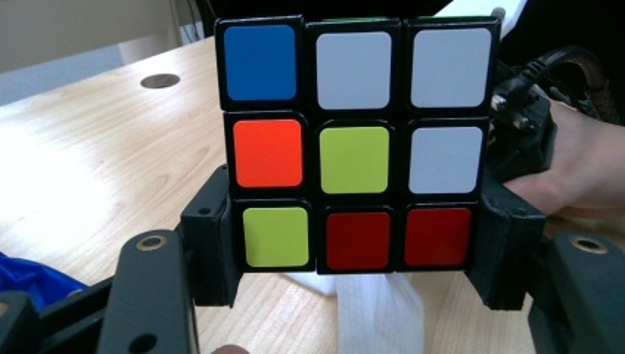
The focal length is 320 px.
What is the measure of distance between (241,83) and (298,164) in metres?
0.023

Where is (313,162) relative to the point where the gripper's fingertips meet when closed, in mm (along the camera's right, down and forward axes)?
(-10, -5, -33)

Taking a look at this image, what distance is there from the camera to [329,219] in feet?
0.267

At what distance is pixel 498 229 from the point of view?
0.072m

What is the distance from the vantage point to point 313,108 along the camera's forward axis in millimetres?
75

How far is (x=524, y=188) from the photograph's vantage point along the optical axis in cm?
16.6

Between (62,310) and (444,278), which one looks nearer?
(62,310)

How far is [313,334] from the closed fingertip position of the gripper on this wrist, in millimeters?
106

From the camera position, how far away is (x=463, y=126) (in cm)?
7.5

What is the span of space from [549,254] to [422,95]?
4.4 centimetres

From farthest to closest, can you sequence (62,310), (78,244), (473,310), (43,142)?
(43,142) → (78,244) → (473,310) → (62,310)

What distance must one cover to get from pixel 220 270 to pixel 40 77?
1.683 meters

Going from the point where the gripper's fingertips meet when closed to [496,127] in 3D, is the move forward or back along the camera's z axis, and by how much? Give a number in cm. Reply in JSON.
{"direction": "forward", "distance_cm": 5.0}

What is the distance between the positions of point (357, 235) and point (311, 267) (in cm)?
1.5

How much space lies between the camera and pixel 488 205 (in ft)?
0.253

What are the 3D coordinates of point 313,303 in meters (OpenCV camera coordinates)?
(0.001, 0.075, 0.189)

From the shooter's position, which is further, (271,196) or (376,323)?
(376,323)

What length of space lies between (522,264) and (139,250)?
0.086 metres

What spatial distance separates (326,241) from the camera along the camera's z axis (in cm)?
8.3

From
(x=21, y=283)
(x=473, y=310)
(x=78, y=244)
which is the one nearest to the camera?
(x=21, y=283)

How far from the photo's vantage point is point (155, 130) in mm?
329

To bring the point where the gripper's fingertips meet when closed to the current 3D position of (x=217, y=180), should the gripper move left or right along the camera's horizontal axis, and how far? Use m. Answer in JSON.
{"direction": "left", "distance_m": 0.037}

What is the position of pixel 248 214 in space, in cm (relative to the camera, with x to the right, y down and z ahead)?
(-1.6, 1.0, 8.2)

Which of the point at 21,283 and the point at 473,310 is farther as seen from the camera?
the point at 473,310

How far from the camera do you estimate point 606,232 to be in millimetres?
244

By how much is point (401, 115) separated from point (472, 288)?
0.172 meters

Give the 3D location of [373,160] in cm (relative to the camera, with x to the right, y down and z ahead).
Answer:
(1.5, -0.4, 7.7)
